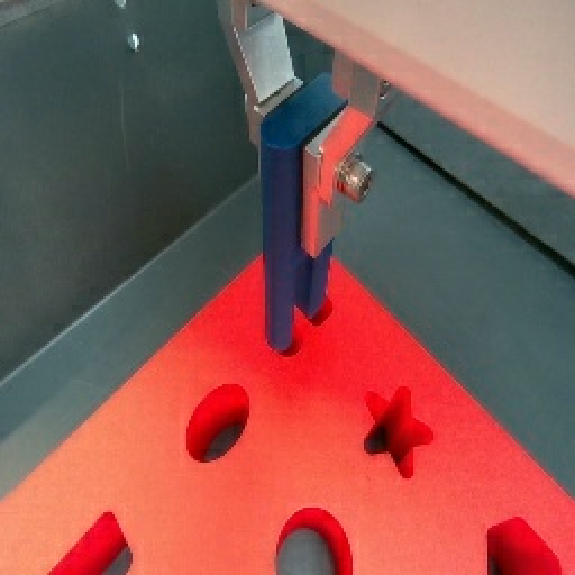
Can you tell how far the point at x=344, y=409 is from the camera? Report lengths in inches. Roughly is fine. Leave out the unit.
7
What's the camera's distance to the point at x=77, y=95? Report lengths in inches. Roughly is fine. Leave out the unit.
9
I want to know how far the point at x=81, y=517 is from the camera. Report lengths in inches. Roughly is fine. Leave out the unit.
6
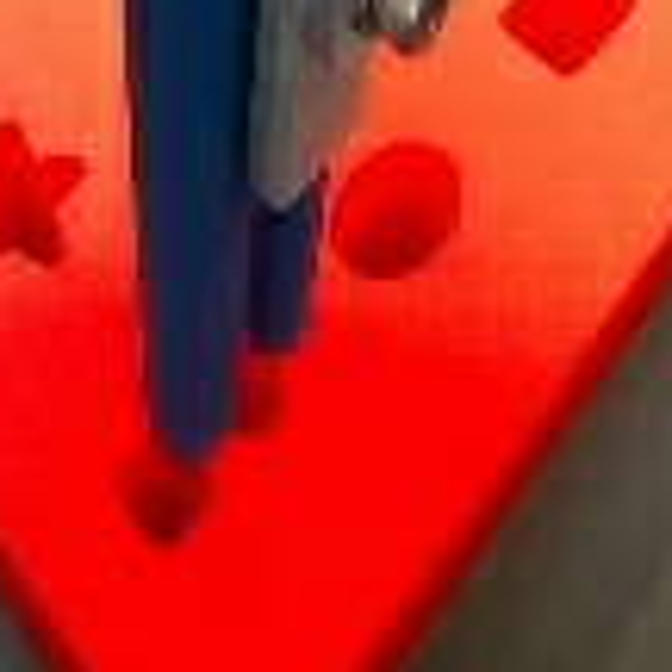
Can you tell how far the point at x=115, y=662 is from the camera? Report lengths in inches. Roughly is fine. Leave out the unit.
7
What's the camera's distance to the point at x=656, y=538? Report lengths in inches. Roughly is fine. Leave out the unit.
11
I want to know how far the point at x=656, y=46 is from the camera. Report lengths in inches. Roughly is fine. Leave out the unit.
11
